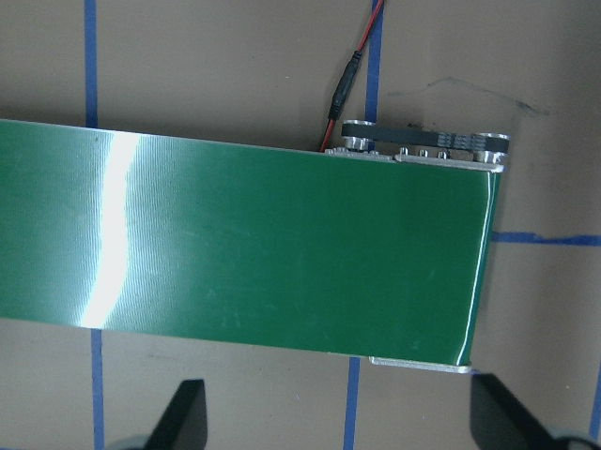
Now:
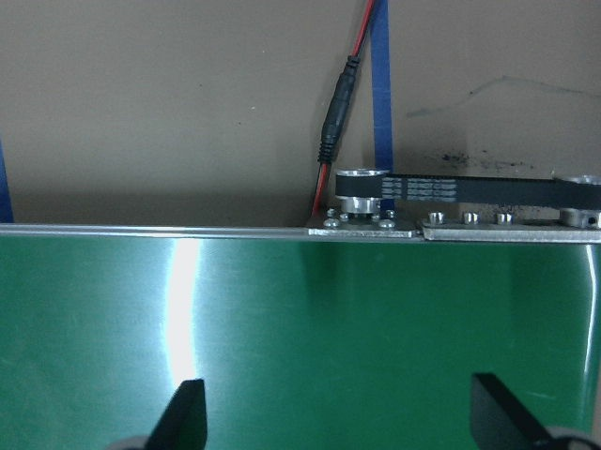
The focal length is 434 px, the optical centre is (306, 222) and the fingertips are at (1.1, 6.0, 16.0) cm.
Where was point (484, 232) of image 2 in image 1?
[431, 159]
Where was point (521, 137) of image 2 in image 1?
[456, 116]
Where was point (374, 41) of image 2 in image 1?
[371, 44]
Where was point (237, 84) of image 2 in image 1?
[278, 60]
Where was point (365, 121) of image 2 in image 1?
[360, 95]
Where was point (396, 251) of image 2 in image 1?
[379, 167]
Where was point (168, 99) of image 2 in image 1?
[228, 64]
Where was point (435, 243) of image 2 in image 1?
[402, 163]
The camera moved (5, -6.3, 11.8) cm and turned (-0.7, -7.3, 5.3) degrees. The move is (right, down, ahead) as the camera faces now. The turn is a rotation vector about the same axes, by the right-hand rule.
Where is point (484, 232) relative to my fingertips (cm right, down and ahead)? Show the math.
Match in image 1: (431, 159)
Lens distortion: small
With the camera's turn undone = (431, 159) rotated by (0.7, 7.3, -5.3) degrees = (487, 136)
Disparity in y = 136 − 232 = -96 px
Pixels from centre = 136 − 222 = -86 px
Depth = (focal length × move down − pixels from centre × move ahead) / disparity = (434 × (-6.3) − (-86) × 11.8) / (-96) = (-2734.2 − (-1014.8)) / (-96) = -1719.4 / (-96) = 17.9 cm
Right of the camera = (x − centre x) × depth / focal length = (484 − 306) × 17.9 / 434 = 7.3 cm
Down from the camera = (y − centre y) × depth / focal length = (232 − 222) × 17.9 / 434 = 0.4 cm
Offset = (right, down, depth) − fingertips = (7.3, 0.4, 17.9) − (1.1, 6.0, 16.0) = (6.2, -5.6, 1.9) cm
If I closed now, would that point be between the fingertips? no
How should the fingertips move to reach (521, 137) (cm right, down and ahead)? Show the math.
Match in image 1: (456, 116)
Lens distortion: small
With the camera's turn undone = (456, 116) rotated by (0.7, 7.3, -5.3) degrees = (510, 88)
Disparity in y = 88 − 137 = -49 px
Pixels from centre = 88 − 222 = -134 px
Depth = (focal length × move down − pixels from centre × move ahead) / disparity = (434 × (-6.3) − (-134) × 11.8) / (-49) = (-2734.2 − (-1581.2)) / (-49) = -1153 / (-49) = 23.5 cm
Right of the camera = (x − centre x) × depth / focal length = (521 − 306) × 23.5 / 434 = 11.6 cm
Down from the camera = (y − centre y) × depth / focal length = (137 − 222) × 23.5 / 434 = -4.6 cm
Offset = (right, down, depth) − fingertips = (11.6, -4.6, 23.5) − (1.1, 6.0, 16.0) = (10.5, -10.6, 7.5) cm
If I closed now, would that point be between the fingertips? no
